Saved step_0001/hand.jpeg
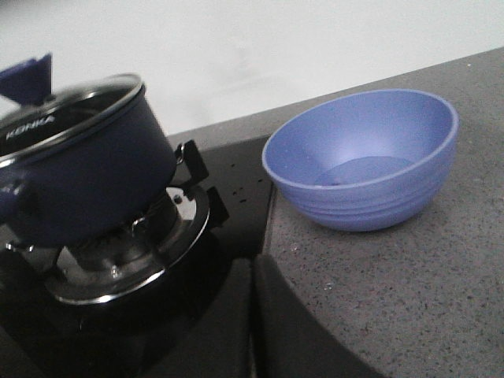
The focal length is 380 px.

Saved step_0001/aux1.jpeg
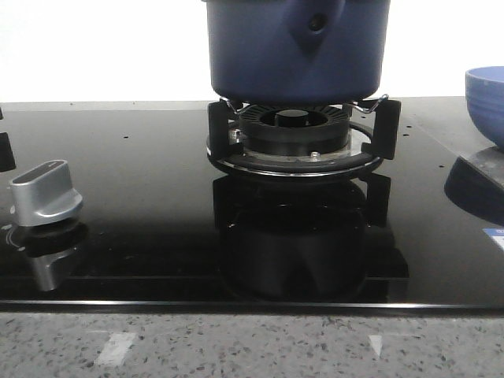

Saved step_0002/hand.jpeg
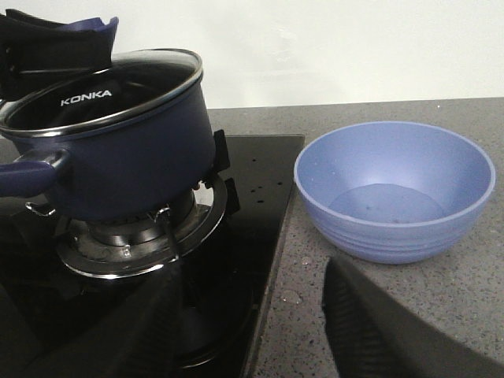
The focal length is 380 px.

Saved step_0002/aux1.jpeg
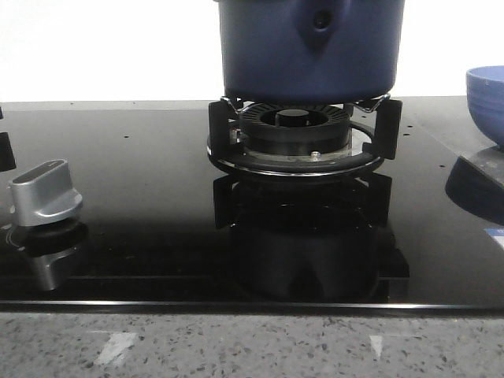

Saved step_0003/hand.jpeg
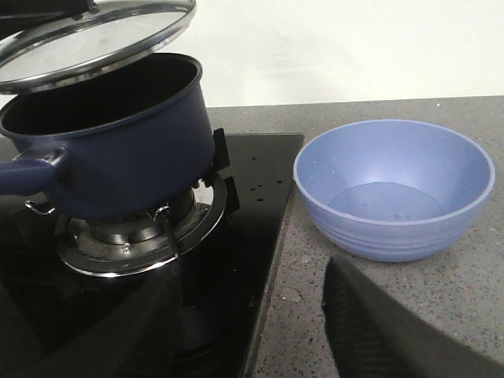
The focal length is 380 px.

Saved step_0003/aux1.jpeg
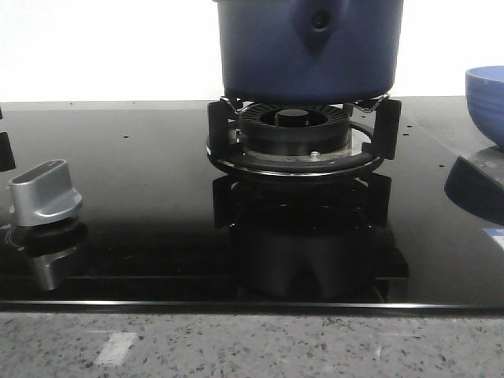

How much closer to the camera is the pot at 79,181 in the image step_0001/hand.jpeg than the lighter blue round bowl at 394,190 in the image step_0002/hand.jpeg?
0.094 metres
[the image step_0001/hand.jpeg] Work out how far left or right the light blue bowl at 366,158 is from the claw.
right: 0.111 metres
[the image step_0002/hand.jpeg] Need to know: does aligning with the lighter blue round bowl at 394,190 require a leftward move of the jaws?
no
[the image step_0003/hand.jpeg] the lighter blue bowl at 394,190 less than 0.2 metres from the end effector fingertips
no
